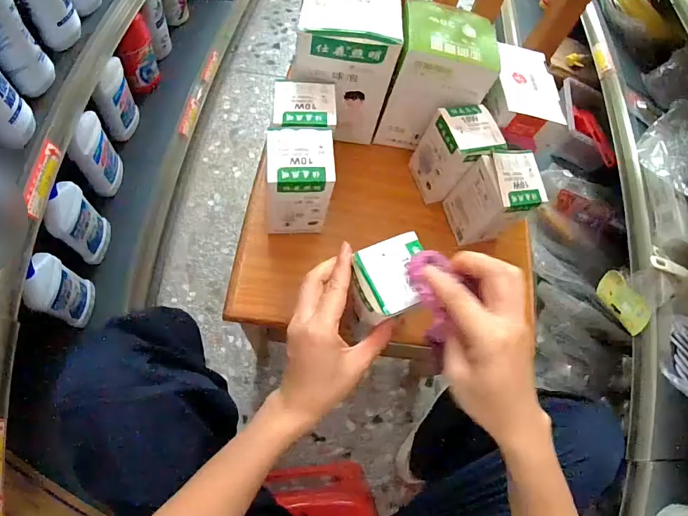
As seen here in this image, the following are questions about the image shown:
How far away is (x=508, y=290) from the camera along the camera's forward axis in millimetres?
292

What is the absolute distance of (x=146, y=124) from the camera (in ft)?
2.735

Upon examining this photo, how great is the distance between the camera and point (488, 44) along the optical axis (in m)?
0.403

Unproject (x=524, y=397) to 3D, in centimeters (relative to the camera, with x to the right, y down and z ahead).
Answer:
(13.2, 9.8, 28.1)

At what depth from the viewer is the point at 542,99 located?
16.95 inches

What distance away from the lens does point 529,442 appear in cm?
28.1

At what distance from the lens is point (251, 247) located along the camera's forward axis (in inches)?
18.77

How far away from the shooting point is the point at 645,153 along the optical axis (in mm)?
571

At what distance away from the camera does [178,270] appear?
2.874 feet

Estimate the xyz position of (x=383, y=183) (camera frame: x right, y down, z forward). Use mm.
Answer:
(49, -94, 539)

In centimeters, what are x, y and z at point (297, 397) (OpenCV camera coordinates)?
(-3.9, 11.7, 34.8)

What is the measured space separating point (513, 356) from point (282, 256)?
0.974 ft

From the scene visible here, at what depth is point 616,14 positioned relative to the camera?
2.331 ft
